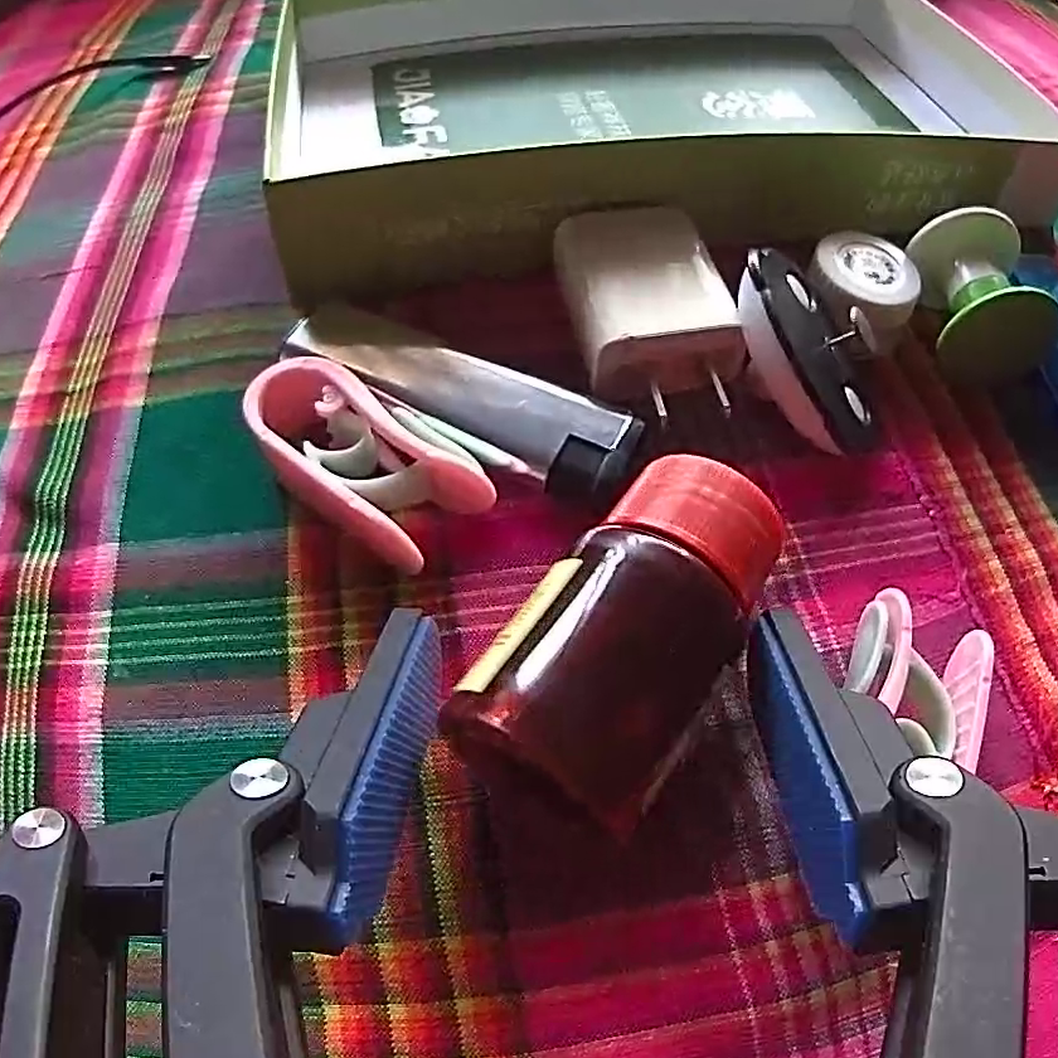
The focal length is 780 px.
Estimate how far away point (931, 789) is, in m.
0.072
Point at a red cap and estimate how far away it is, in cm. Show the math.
Location: (700, 522)
Edge pixels: (639, 476), (775, 561)
Span in the image = √((775 - 639)² + (561 - 476)²) = 160 px
Physical span ≈ 2.5 cm
Depth = focal length × physical span / span in the image = 780 × 2.5 / 160 = 12.2 cm
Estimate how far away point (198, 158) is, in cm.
21.9
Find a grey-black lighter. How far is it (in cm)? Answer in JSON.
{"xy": [466, 388], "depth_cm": 15.1}
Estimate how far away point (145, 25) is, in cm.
30.1
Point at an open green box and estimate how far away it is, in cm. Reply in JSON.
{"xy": [665, 103], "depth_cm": 24.3}
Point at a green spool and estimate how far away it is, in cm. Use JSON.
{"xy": [981, 295], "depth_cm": 16.1}
